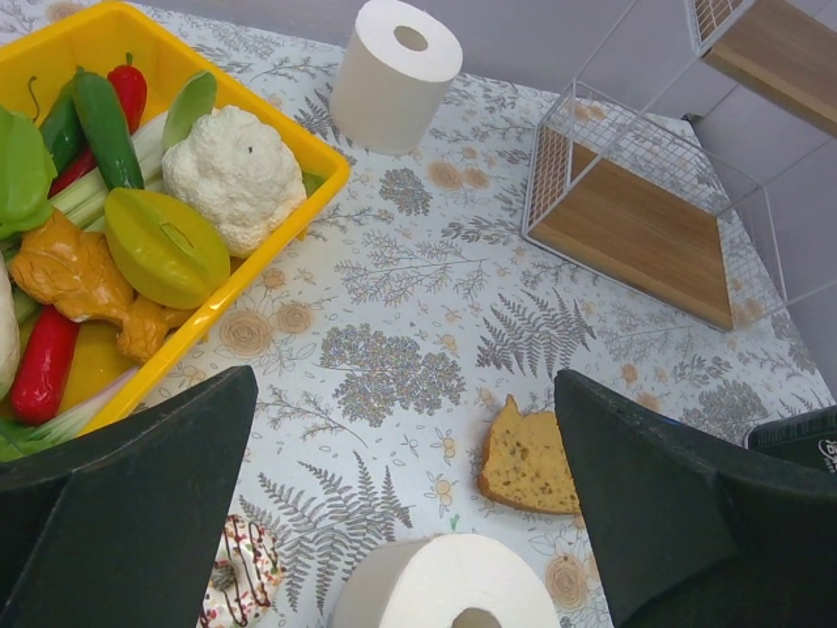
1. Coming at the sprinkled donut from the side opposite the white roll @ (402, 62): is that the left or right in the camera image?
left
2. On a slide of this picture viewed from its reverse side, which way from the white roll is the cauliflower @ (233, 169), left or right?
right
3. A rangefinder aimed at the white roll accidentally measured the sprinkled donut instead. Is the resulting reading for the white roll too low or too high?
too low
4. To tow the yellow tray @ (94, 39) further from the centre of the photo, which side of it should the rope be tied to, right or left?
left
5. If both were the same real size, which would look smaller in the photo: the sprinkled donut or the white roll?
the white roll
